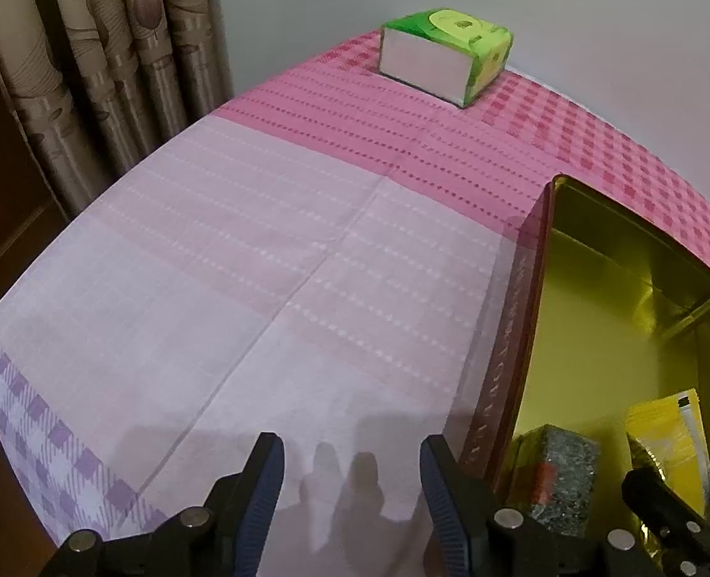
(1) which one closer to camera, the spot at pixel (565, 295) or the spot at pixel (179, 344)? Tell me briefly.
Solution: The spot at pixel (179, 344) sits closer.
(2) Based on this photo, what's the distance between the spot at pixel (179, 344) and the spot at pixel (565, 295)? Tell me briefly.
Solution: I get 228 mm.
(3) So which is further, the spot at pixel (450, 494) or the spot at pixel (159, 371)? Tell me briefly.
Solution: It would be the spot at pixel (159, 371).
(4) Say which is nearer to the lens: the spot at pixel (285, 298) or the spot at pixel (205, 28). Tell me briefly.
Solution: That would be the spot at pixel (285, 298).
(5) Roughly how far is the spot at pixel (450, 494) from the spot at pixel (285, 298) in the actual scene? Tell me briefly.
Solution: 146 mm or so.
